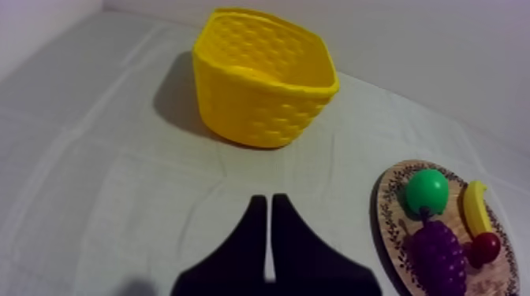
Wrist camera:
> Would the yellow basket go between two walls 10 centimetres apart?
No
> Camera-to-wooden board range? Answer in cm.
About 35 centimetres from the camera.
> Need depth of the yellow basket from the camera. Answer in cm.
Roughly 35 centimetres from the viewpoint.
